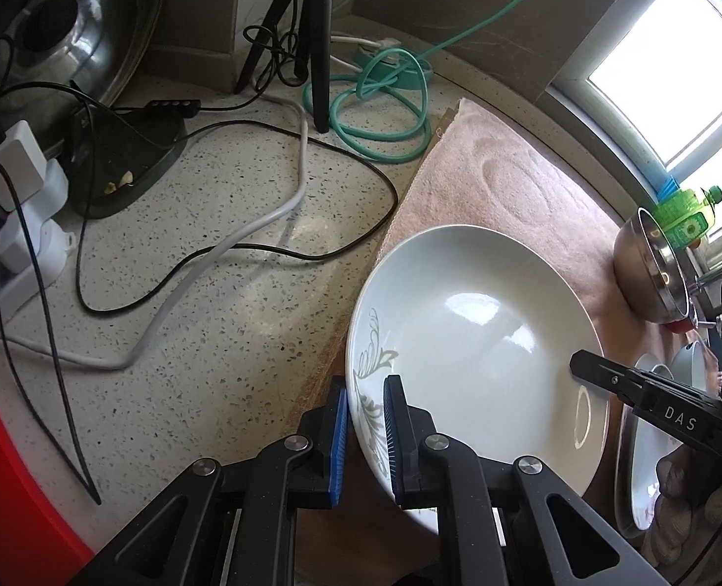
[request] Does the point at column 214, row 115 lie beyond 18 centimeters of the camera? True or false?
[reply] true
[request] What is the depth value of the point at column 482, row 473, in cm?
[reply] 6.1 centimeters or so.
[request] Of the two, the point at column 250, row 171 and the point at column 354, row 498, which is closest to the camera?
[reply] The point at column 354, row 498 is closer to the camera.
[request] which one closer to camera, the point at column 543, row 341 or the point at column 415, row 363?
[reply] Going with the point at column 415, row 363.
